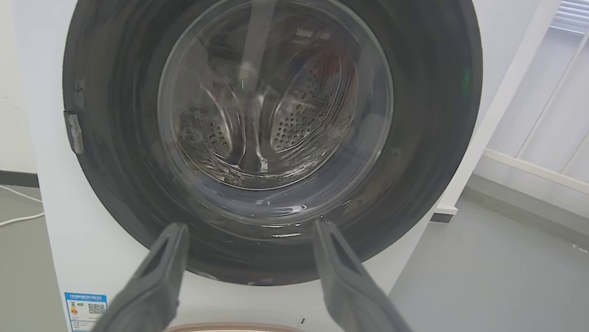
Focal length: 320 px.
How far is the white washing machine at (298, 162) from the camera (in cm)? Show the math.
True span ≈ 54.8 cm
Endpoints: (37, 162), (459, 162)
Apparent span = 459 − 37 = 422 px
Depth = focal length × true span ÷ apparent span = 320 × 54.8 ÷ 422 = 41.6 cm
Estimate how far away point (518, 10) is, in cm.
37.4
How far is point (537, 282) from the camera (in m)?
1.077
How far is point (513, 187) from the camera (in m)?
1.643
